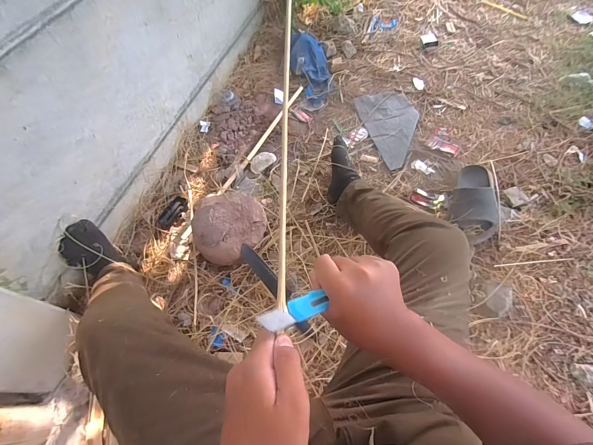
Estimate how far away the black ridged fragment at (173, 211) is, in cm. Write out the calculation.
Edges: (185, 198), (158, 227)
Physical span ≈ 13.3 cm
Apparent span = √((185 − 158)² + (227 − 198)²) = 40 px
Focal length ≈ 290 px
Distance from the camera = focal length × physical span / apparent span = 290 × 13.3 / 40 = 96.4 cm
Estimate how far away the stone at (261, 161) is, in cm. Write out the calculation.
Edges: (251, 171), (273, 153)
Physical span ≈ 10.2 cm
Apparent span = √((273 − 251)² + (171 − 153)²) = 28 px
Distance from the camera = focal length × physical span / apparent span = 290 × 10.2 / 28 = 105.6 cm
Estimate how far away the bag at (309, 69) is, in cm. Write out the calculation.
Edges: (299, 31), (319, 109)
Physical span ≈ 35.0 cm
Apparent span = √((319 − 299)² + (109 − 31)²) = 81 px
Distance from the camera = focal length × physical span / apparent span = 290 × 35.0 / 81 = 125.3 cm
